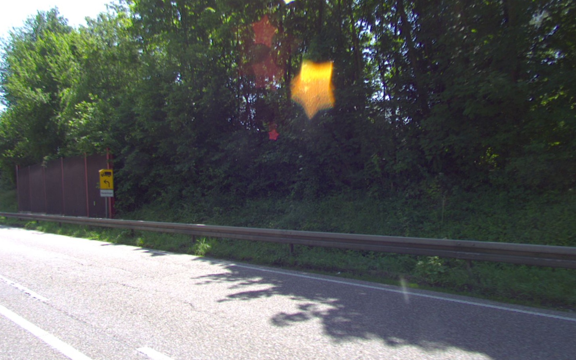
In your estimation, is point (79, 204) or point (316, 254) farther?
point (79, 204)

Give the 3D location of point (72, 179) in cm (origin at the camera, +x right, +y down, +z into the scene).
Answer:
(-1299, -3, 2341)

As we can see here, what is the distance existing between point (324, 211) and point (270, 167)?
3.82 m

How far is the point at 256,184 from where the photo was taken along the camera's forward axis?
15700 mm

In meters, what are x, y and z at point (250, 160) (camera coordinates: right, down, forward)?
(-1.51, -0.75, 16.00)

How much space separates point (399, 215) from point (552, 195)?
350 centimetres

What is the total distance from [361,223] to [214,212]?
272 inches

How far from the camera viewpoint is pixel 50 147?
100.0 ft

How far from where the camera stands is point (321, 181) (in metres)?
14.1

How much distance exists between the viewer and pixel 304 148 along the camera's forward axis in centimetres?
1417

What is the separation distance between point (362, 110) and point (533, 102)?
15.7 ft

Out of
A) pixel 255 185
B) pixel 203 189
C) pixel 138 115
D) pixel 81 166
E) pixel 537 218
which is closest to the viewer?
pixel 537 218

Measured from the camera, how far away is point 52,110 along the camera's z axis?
2978 cm

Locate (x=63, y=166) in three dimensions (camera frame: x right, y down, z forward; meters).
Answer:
(-14.05, -0.82, 24.39)

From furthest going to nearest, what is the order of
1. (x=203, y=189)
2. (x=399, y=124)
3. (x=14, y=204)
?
1. (x=14, y=204)
2. (x=203, y=189)
3. (x=399, y=124)

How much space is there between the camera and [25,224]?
2281cm

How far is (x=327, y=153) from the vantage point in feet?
42.5

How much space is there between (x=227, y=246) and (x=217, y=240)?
1701mm

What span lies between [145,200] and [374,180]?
44.3 feet

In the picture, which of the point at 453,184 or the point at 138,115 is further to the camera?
the point at 138,115

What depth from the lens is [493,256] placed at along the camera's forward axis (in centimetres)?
637

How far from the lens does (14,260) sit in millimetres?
9598

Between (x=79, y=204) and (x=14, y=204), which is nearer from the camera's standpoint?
(x=79, y=204)
